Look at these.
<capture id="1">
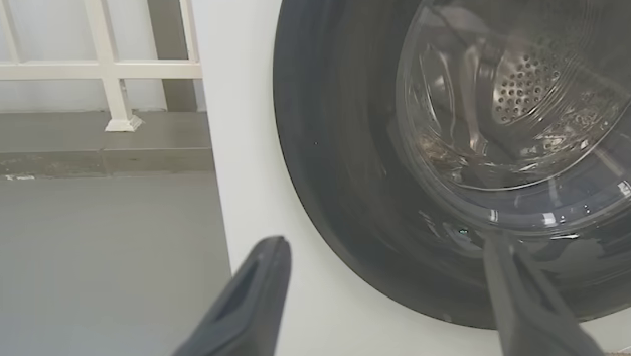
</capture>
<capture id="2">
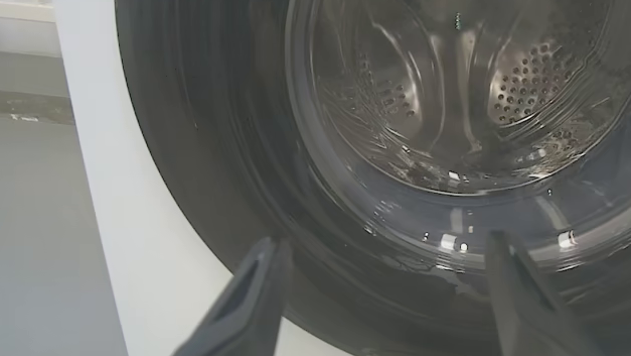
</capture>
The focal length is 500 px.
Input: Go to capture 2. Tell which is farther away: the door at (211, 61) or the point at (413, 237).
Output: The point at (413, 237)
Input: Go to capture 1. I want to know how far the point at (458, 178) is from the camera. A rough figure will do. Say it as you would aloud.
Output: Forty-seven centimetres
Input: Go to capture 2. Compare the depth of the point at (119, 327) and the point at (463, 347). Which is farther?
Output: The point at (119, 327)
